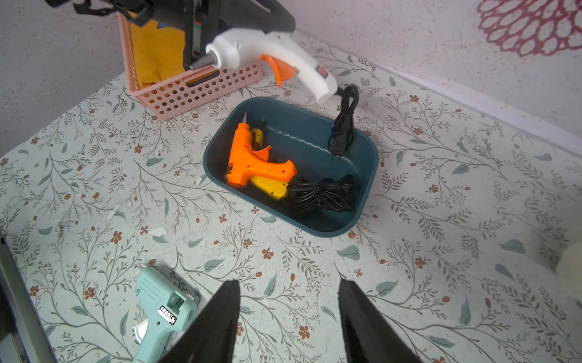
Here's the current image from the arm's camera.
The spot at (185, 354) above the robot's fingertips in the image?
No.
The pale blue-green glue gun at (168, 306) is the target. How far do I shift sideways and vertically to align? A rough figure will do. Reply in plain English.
Go 160 mm to the left and 175 mm down.
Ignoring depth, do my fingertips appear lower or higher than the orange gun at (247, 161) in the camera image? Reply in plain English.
In the camera image, the fingertips appear lower than the orange gun at (247, 161).
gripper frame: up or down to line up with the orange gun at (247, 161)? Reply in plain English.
For pointing at the orange gun at (247, 161), the required vertical shift in the end effector's frame is down.
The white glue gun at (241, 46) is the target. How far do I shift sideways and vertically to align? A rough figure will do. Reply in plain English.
Go 43 mm to the left and 105 mm up.
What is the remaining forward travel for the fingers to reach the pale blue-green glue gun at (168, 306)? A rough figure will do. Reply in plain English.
Around 105 mm forward.
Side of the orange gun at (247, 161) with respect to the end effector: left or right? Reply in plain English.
From what I can see, left.
